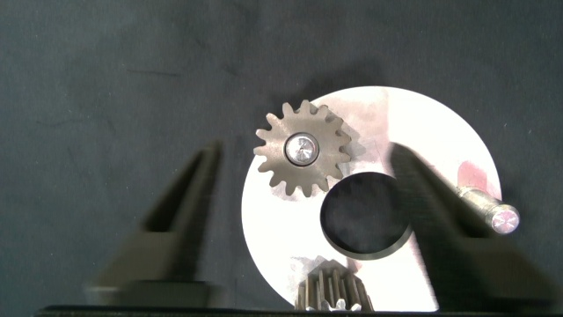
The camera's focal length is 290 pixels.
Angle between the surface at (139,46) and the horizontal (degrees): 0
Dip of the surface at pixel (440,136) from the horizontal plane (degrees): 1
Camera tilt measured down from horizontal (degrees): 79
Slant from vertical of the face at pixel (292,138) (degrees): 86
